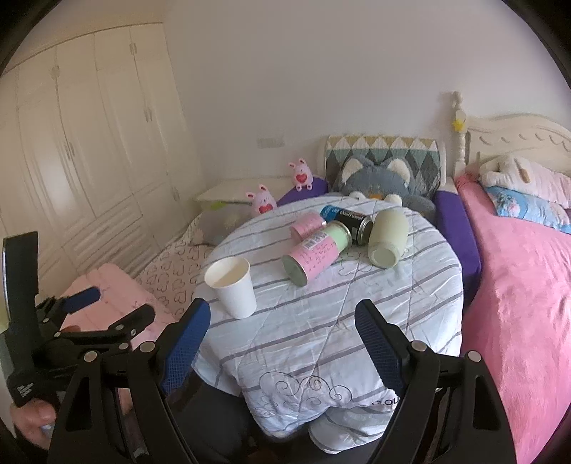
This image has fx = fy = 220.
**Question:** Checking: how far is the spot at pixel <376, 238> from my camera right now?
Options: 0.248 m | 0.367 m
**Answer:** 0.367 m

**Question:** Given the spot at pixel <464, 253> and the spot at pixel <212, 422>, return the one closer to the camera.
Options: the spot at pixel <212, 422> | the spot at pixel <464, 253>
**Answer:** the spot at pixel <212, 422>

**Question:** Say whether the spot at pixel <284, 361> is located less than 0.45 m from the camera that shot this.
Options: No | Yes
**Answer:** Yes

